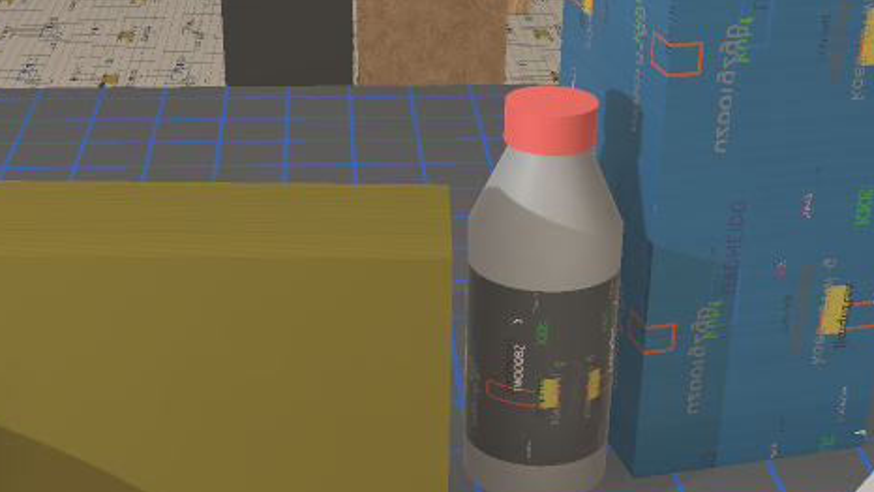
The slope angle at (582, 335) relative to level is 90 degrees.
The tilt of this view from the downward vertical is 66 degrees.
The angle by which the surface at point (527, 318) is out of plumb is 0 degrees.
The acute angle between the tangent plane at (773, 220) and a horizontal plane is 90 degrees.
